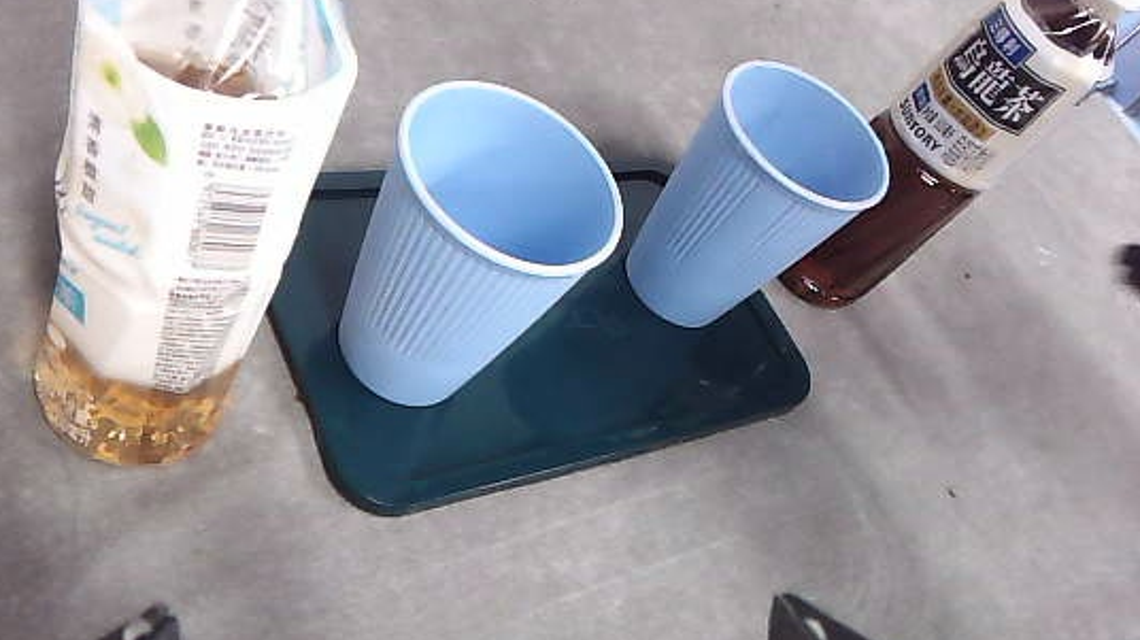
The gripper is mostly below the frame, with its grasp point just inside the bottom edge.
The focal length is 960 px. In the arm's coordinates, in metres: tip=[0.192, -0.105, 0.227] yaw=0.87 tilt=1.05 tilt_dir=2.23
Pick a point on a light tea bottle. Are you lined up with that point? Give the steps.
Light tea bottle: at (196, 183)
Where the gripper would land if it went straight down: below the picture
Gap right in the picture ≈ -0.051 m
Gap up in the picture ≈ 0.124 m
Picture right, in the arm's axes = (cos(yaw), sin(yaw)) = (cos(0.87), sin(0.87)) = (0.645, 0.764)
Picture up, in the arm's axes = (-sin(yaw), cos(yaw)) = (-0.764, 0.645)
Move = gap right × picture right + gap up × picture up = -0.051 × (0.645, 0.764) + 0.124 × (-0.764, 0.645) = (-0.128, 0.041) m
Target = tip + move = (0.192, -0.105) + (-0.128, 0.041) = (0.064, -0.064) m
Distance to move = √((-0.128)² + 0.041²) = 0.134 m
Lined up (within 0.02 m)? 0.134 ≥ 0.02, so no
